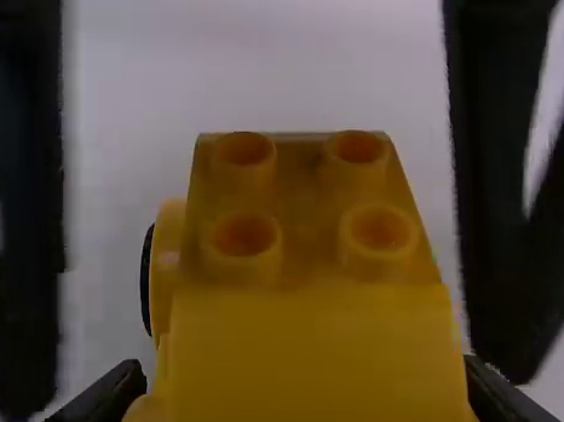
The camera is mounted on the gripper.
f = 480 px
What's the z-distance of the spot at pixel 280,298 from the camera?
2.4 inches.

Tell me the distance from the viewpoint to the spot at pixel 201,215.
2.8 inches.

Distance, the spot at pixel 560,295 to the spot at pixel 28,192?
3.1 inches.

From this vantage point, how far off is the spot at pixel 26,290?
2.5 inches.

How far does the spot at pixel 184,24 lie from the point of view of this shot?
9.9 inches.

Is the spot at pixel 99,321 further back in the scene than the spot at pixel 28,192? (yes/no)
Yes.

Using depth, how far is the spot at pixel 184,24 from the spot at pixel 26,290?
8.6 inches.

